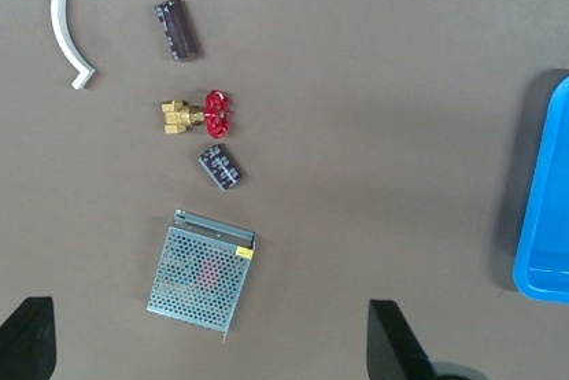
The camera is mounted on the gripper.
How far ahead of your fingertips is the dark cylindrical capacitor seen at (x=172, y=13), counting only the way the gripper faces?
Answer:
41 cm
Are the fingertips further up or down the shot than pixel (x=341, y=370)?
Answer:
Up
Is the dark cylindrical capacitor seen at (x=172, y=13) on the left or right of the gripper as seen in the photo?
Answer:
Left
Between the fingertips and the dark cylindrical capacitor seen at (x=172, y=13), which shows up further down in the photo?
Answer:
The fingertips
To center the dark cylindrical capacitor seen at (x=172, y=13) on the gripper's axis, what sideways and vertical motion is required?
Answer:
Left: 7 cm, up: 15 cm
